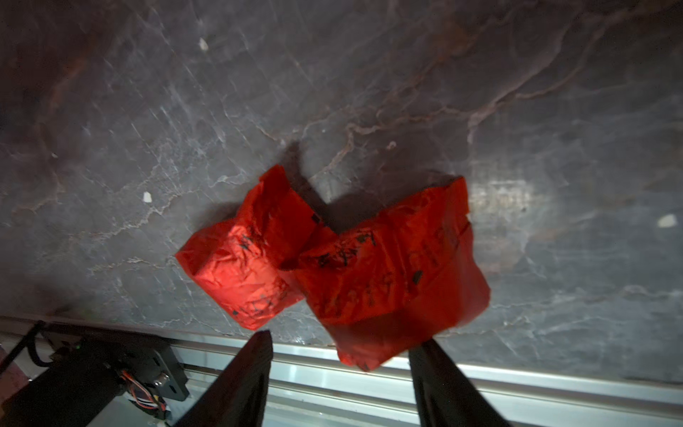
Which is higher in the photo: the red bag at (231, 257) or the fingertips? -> the red bag at (231, 257)
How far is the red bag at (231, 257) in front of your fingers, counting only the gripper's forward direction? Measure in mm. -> 22 mm
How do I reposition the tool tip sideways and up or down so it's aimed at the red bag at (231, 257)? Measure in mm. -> 47 mm left and 25 mm up
